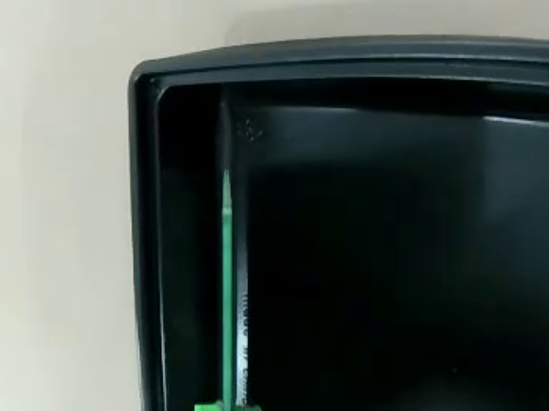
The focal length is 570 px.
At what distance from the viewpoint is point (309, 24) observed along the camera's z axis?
0.161 metres

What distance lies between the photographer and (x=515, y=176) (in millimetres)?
128

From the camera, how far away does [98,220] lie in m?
0.247

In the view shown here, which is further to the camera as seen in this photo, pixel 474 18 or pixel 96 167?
pixel 96 167

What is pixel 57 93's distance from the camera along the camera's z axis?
25.6 centimetres

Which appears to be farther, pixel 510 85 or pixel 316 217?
pixel 316 217

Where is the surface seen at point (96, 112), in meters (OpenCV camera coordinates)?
(-0.077, -0.042, 0.236)

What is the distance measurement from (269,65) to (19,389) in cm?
32.0

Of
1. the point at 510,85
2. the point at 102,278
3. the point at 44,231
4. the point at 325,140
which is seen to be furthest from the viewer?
the point at 44,231

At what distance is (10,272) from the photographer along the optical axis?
324 mm

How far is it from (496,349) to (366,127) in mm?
69

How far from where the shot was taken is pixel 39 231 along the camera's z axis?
287 millimetres

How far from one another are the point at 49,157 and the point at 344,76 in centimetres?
19.3

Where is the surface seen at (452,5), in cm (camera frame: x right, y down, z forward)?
(4.5, -5.1, 13.2)

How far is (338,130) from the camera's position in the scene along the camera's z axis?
15.9 cm

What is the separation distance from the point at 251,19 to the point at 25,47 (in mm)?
159

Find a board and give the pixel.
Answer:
(231,305)

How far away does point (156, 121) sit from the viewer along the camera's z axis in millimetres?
169
